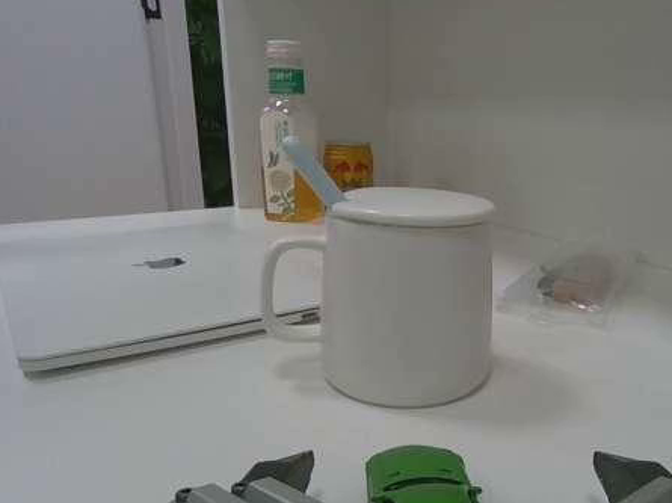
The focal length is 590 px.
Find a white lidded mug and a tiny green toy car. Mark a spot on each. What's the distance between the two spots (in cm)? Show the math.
White lidded mug: at (406, 298), depth: about 27.7 cm
Tiny green toy car: at (422, 482), depth: about 20.2 cm
Difference in the image plane: about 6.7 cm
Depth difference = 27.7 - 20.2 = 7.5 cm
Total distance = sqrt(difference in the image plane^2 + depth difference^2) = sqrt(6.7^2 + 7.5^2) = 10.1 cm
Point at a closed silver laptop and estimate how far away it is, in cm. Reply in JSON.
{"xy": [133, 284], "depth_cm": 43.6}
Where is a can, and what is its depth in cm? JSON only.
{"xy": [346, 165], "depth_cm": 74.4}
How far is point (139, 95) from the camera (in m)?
1.947
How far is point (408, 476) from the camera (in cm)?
20.4
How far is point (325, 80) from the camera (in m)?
0.816
